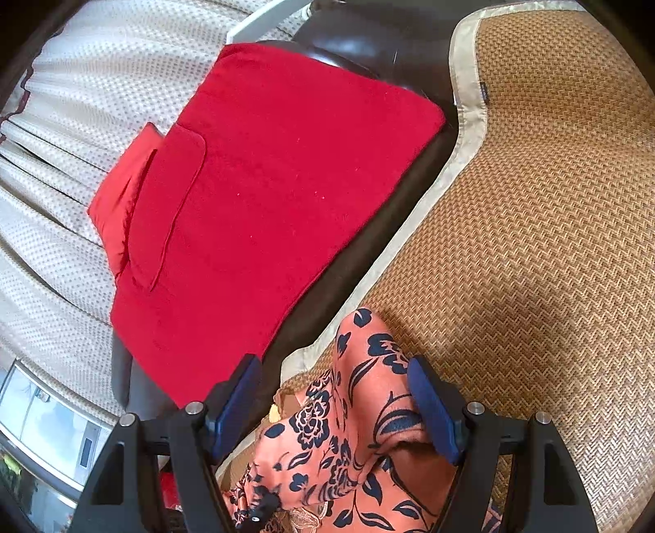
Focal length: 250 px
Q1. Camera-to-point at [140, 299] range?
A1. 540 millimeters

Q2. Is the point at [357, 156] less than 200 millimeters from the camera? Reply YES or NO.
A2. NO

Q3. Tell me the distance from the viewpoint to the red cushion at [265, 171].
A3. 403 millimeters

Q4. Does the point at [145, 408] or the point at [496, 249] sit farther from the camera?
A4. the point at [145, 408]

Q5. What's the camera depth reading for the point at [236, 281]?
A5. 453 millimeters

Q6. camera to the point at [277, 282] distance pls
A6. 437 millimeters

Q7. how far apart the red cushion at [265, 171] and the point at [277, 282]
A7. 198 millimeters

